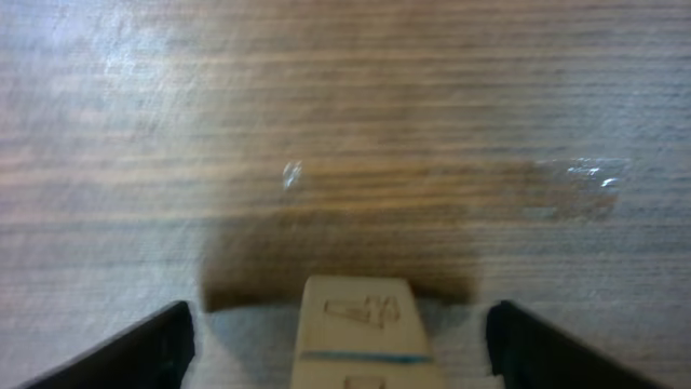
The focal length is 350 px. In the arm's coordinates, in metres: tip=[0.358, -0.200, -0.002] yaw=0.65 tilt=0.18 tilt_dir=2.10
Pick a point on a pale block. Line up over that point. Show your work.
Pale block: pixel (355, 320)
Going straight down, the gripper lands at: (343, 300)
Error right in the picture ≈ 0.002 m
Error up in the picture ≈ 0.007 m (as if seen from straight overhead; perspective puts the point's pixel below the landing spot)
Picture right, in the arm's axes = (cos(yaw), sin(yaw)) = (cos(0.65), sin(0.65)) = (0.796, 0.605)
Picture up, in the arm's axes = (-sin(yaw), cos(yaw)) = (-0.605, 0.796)
Move = error right · picture right + error up · picture up = 0.002 · (0.796, 0.605) + 0.007 · (-0.605, 0.796) = (-0.003, 0.007) m
New position = tip + move = (0.358, -0.200) + (-0.003, 0.007) = (0.355, -0.193) m
Length of the move = √((-0.003)² + 0.007²) = 0.008 m
Lined up before the move (within 0.02 m)? 0.008 < 0.02, so yes
